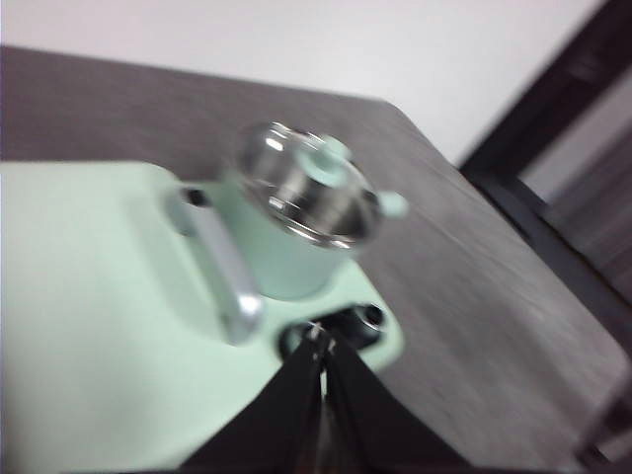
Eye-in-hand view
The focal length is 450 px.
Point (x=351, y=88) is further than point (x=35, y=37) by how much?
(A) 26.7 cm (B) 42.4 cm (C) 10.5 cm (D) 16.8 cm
B
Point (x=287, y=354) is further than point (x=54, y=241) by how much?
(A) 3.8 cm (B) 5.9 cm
B
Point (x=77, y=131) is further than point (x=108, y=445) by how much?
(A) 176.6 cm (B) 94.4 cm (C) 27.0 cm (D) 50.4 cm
C
